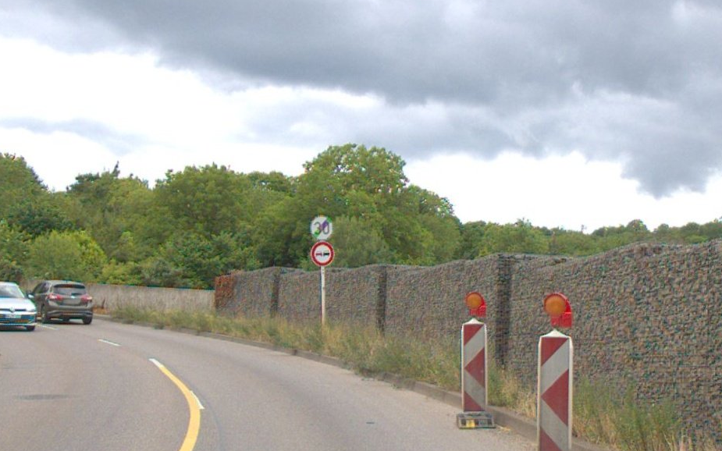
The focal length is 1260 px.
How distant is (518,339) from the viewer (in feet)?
62.9

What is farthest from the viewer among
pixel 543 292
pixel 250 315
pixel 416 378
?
pixel 250 315

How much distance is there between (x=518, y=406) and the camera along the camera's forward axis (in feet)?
51.8

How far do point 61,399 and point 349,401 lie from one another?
14.1 ft

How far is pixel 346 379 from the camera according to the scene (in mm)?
22733

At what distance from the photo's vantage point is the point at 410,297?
1066 inches

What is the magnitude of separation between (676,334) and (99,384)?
39.2ft

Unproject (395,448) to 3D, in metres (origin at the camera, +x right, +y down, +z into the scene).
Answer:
(0.36, 2.19, 12.91)

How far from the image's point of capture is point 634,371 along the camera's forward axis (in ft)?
41.4

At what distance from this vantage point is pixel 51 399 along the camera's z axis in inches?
733

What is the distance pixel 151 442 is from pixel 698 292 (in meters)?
5.82

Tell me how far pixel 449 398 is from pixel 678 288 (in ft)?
19.8

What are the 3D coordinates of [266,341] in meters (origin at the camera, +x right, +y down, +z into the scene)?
(-2.56, 3.00, 34.18)

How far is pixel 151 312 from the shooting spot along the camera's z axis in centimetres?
4668

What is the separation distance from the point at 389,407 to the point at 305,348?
1311 centimetres

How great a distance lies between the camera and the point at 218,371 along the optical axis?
2454cm

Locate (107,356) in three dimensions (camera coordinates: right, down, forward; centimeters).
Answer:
(-605, 298, 3000)

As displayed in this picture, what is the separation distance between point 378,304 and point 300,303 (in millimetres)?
7247

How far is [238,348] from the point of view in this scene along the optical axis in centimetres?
3360

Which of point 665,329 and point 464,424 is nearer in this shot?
point 665,329

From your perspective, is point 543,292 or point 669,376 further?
point 543,292

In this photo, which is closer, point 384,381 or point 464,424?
point 464,424

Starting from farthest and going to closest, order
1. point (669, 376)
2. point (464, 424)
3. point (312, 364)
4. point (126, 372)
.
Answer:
point (312, 364) → point (126, 372) → point (464, 424) → point (669, 376)
